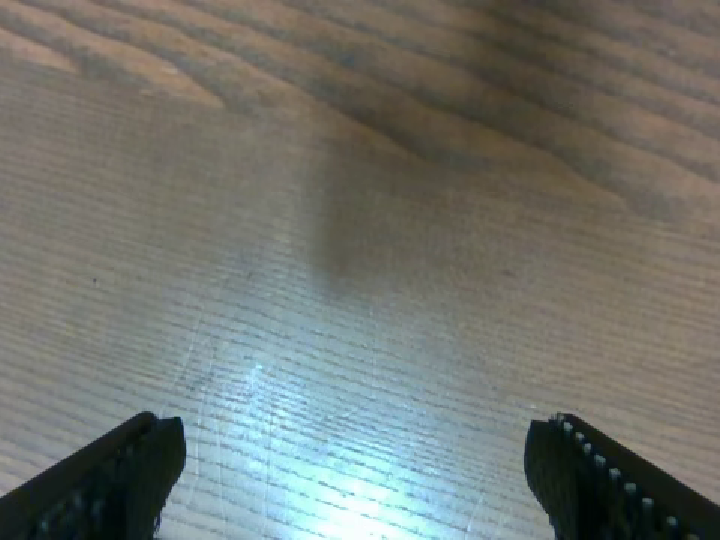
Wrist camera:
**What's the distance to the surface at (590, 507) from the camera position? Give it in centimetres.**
Approximately 8 cm.

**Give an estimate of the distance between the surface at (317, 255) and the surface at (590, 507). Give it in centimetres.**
Approximately 13 cm.

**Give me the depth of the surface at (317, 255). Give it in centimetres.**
Approximately 19 cm.

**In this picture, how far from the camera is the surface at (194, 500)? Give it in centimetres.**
Approximately 20 cm.

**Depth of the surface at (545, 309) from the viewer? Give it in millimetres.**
Approximately 190 mm.

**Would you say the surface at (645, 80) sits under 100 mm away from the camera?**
No.

